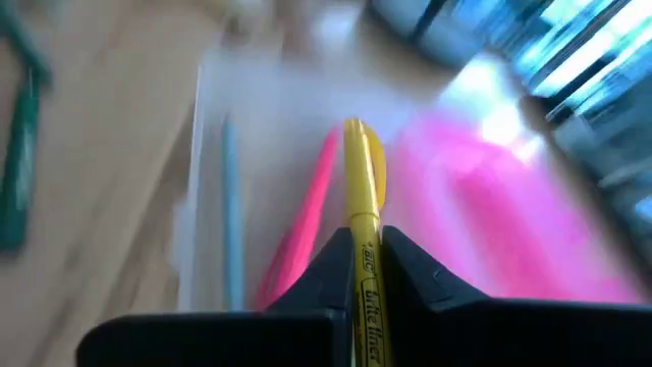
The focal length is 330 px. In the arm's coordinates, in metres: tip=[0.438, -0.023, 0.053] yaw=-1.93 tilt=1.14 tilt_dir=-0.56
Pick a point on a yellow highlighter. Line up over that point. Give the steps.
Yellow highlighter: at (363, 168)
Where the gripper would land: (361, 241)
Error right in the image ≈ -0.002 m
Error up in the image ≈ 0.024 m
Image right, in the arm's axes = (cos(yaw), sin(yaw)) = (cos(-1.93), sin(-1.93)) = (-0.352, -0.936)
Image up, in the arm's axes = (-sin(yaw), cos(yaw)) = (0.936, -0.352)
Move = error right × image right + error up × image up = -0.002 × (-0.352, -0.936) + 0.024 × (0.936, -0.352) = (0.023, -0.007) m
New position = tip + move = (0.438, -0.023) + (0.023, -0.007) = (0.461, -0.030) m
Length of the move = √(0.023² + (-0.007)²) = 0.024 m
Lined up before moving (within 0.02 m)? 0.024 ≥ 0.02, so no
